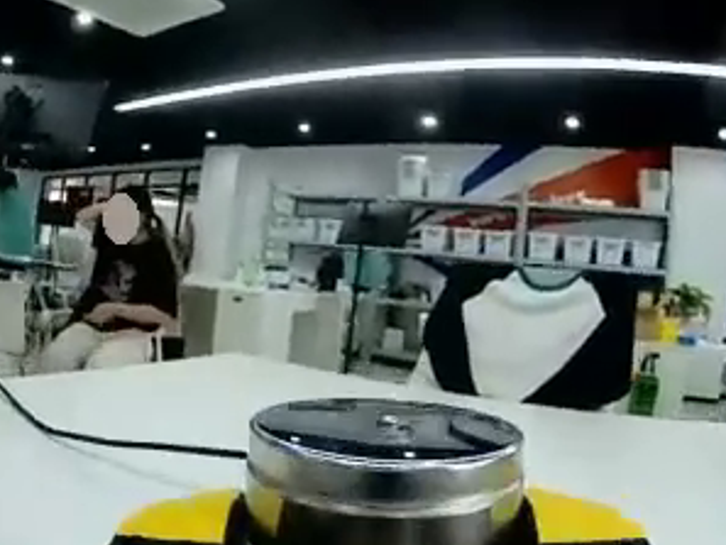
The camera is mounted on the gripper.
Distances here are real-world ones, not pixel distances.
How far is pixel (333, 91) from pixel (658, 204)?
Just about 342 cm.

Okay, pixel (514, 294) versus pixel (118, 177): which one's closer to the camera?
Pixel (514, 294) is the nearer one.

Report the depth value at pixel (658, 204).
About 419 cm.

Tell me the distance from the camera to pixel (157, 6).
Its depth is about 282 cm.

